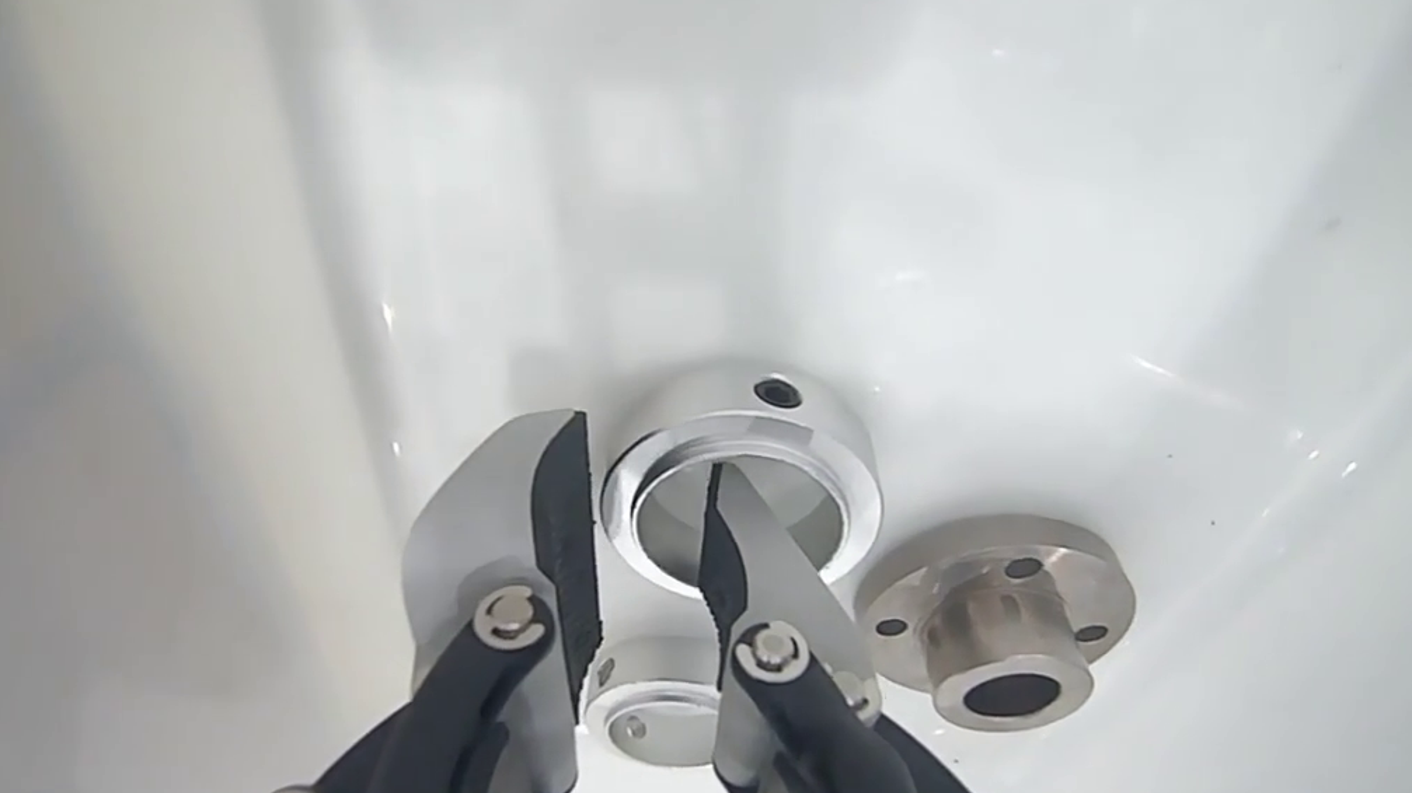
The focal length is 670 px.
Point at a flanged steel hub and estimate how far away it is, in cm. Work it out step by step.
Pixel: (997, 632)
Edge pixels: (901, 545), (1094, 678)
Span in pixels = sqrt((1094 - 901)^2 + (678 - 545)^2) = 234 px
Real span ≈ 4.4 cm
Depth = focal length * real span / span in pixels = 670 * 4.4 / 234 = 12.6 cm
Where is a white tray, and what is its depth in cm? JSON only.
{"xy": [1027, 153], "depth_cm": 8.7}
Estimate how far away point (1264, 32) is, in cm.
7.4
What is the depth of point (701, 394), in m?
0.110
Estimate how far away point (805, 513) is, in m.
0.120
